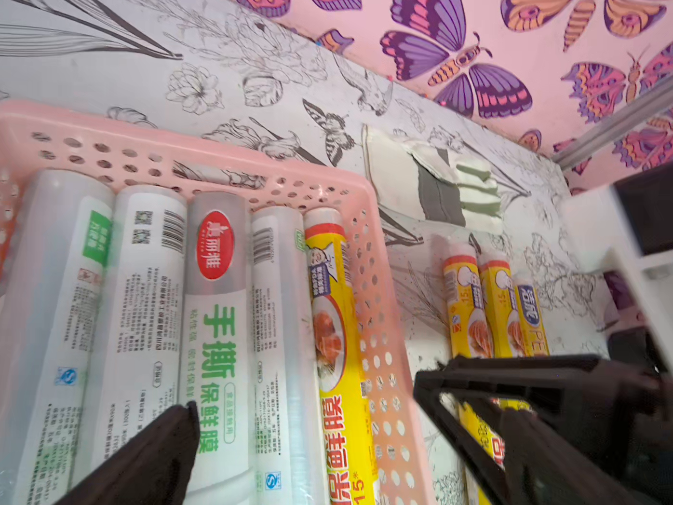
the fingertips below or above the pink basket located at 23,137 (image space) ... below
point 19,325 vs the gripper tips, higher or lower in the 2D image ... higher
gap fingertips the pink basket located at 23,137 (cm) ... 24
